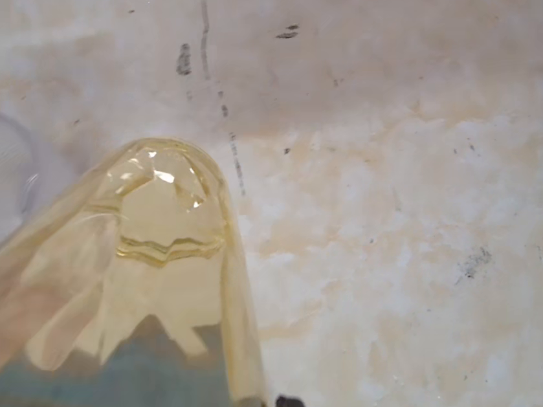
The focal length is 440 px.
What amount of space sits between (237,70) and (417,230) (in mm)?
160

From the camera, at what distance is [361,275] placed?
0.286 meters

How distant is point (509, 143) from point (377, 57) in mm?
103

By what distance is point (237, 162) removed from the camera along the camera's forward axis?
30.0 centimetres

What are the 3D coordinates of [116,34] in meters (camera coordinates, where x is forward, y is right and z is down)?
(0.317, -0.114, -0.117)

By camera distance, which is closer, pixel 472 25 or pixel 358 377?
pixel 358 377

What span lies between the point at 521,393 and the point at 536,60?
0.203m

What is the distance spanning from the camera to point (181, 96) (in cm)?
30.8

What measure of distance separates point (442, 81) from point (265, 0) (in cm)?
13.6

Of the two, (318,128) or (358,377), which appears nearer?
(358,377)

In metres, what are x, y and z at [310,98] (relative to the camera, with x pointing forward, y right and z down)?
(0.303, 0.027, -0.069)

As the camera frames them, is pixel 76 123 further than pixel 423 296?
Yes

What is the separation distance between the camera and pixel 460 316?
0.280 meters

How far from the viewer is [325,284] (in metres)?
0.286

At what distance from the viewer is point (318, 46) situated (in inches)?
12.12

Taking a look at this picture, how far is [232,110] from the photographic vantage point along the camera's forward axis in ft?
1.000

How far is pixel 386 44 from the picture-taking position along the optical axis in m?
0.306

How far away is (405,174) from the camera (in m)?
0.293

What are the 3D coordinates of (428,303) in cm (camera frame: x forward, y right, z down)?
(28.1, 10.0, 5.9)

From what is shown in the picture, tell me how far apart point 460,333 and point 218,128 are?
20.2 cm

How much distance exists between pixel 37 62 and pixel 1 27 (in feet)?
0.134
